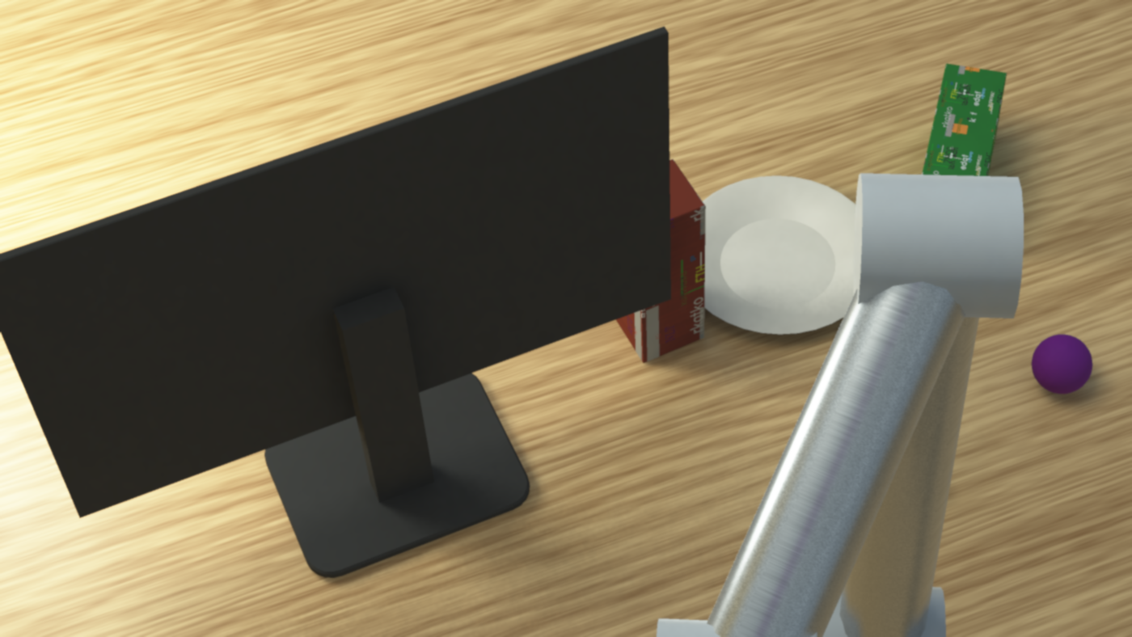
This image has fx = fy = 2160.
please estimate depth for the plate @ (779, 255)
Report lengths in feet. Approximately 7.1 ft.
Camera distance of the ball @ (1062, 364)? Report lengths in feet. Approximately 6.6 ft.
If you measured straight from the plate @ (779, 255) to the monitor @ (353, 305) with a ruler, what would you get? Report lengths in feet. Approximately 1.8 ft.
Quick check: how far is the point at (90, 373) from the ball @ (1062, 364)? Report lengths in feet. Approximately 2.9 ft.
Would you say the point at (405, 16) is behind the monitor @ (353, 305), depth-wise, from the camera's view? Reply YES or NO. YES.
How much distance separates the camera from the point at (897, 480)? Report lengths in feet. Approximately 4.8 ft.
